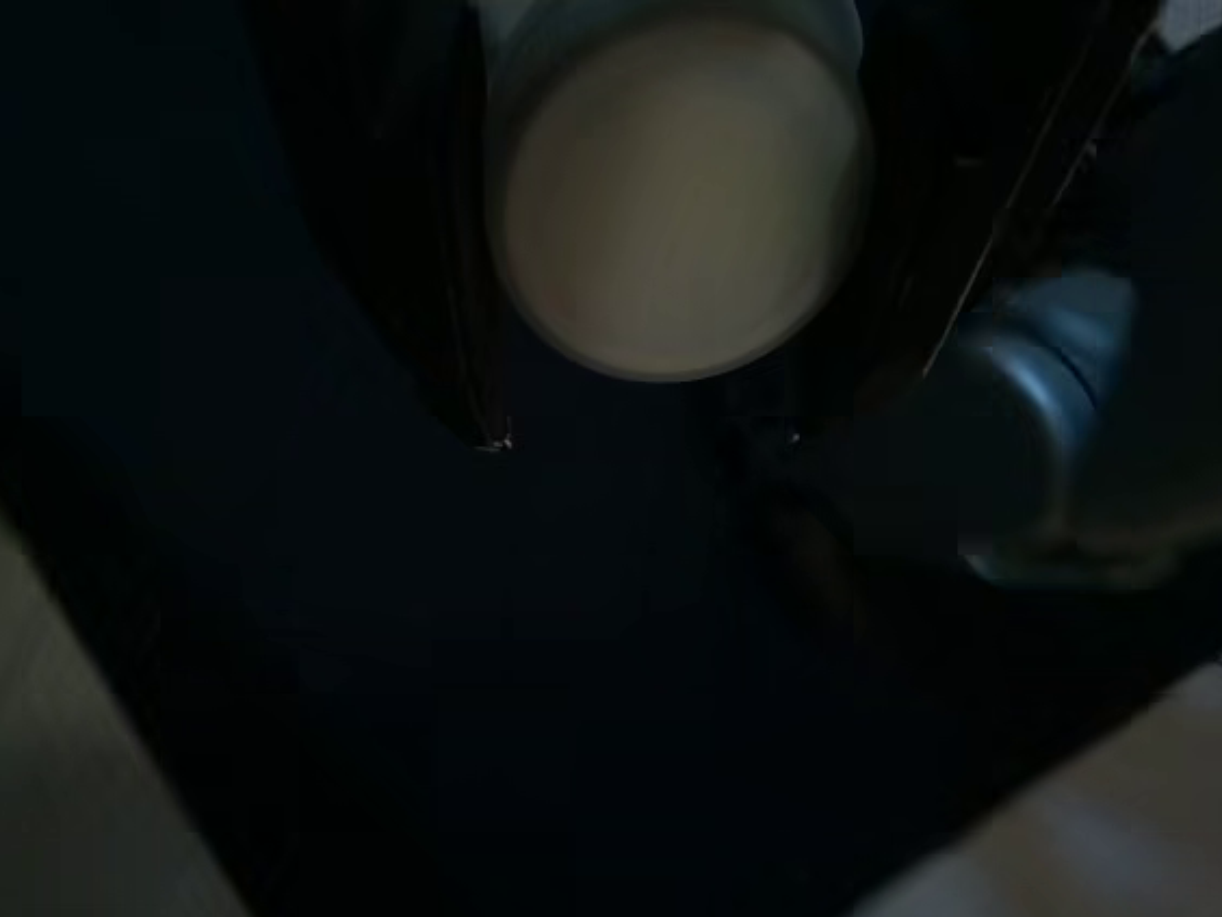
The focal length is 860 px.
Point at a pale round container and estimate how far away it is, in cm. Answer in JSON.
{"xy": [679, 141], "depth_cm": 7.1}
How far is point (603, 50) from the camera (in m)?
0.07
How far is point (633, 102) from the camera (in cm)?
6.9
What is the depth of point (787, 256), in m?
0.08
